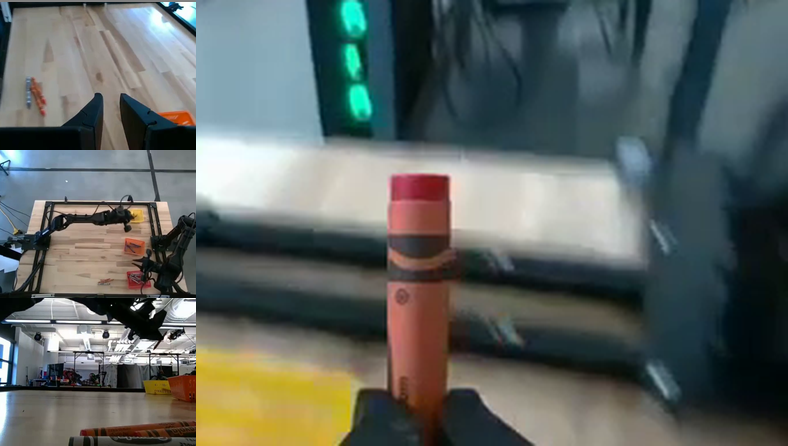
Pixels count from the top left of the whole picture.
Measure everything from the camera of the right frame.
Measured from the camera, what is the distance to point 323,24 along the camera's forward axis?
1828mm

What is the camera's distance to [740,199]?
1.189 feet

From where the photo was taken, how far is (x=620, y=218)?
0.476 metres

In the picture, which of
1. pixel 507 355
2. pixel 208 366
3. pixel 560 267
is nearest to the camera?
pixel 208 366

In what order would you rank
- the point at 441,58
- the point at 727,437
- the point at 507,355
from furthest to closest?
the point at 441,58
the point at 507,355
the point at 727,437

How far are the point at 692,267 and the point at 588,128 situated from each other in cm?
158.0

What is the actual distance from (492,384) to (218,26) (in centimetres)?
270.9

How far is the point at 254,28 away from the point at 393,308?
2854mm

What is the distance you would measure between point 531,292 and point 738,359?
107 mm

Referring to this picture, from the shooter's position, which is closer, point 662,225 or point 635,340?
point 635,340

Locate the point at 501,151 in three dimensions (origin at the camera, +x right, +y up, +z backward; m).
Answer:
(0.014, 0.168, -1.851)

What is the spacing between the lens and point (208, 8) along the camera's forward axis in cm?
287.5

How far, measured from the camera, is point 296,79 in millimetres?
2415

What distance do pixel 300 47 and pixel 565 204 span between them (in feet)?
7.577

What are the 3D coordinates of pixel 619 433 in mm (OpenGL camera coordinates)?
(58, -98, -355)

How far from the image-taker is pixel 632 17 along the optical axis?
244.6 cm

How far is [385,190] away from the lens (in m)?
0.484

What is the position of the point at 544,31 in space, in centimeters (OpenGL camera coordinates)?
(14.6, 57.5, -239.9)

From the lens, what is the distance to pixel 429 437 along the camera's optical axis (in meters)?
0.090

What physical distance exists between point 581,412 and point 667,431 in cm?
3.9

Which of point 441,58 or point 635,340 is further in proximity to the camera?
point 441,58

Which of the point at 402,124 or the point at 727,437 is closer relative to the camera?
the point at 727,437

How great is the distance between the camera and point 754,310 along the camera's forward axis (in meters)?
0.364
